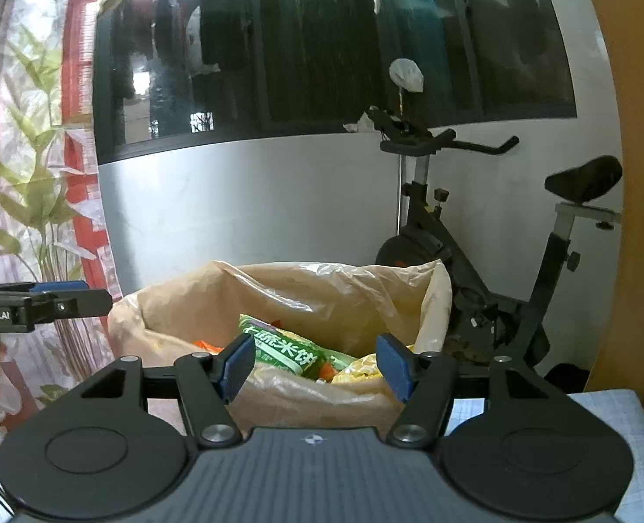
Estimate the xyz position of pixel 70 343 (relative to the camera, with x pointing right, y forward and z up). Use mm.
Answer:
(-612, 603, -204)

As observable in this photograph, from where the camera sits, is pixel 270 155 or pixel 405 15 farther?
pixel 405 15

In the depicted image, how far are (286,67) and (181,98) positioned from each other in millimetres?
517

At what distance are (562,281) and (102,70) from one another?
77.90 inches

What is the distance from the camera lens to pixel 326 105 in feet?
4.795

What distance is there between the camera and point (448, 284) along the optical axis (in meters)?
0.262

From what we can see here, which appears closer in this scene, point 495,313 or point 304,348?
point 304,348

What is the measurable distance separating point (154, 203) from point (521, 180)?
1349 millimetres

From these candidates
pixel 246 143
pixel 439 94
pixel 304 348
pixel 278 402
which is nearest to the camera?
pixel 278 402

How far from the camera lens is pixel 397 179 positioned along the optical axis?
1567 millimetres

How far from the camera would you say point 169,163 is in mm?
1079

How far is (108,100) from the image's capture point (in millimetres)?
1011

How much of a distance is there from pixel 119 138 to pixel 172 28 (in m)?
0.584

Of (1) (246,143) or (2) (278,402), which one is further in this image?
(1) (246,143)

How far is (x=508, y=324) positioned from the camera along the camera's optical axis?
912 millimetres

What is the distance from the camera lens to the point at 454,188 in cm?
131.8

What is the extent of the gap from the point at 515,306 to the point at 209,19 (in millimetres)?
1734

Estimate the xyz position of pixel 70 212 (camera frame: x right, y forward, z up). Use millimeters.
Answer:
(-620, 619, 121)

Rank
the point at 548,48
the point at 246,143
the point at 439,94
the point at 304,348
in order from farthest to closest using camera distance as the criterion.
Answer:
1. the point at 439,94
2. the point at 246,143
3. the point at 548,48
4. the point at 304,348

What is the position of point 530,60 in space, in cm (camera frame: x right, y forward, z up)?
(78.2, 85.0, 74.4)

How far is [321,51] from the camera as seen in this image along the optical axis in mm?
1411

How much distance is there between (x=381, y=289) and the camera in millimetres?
339

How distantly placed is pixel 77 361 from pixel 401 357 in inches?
33.19
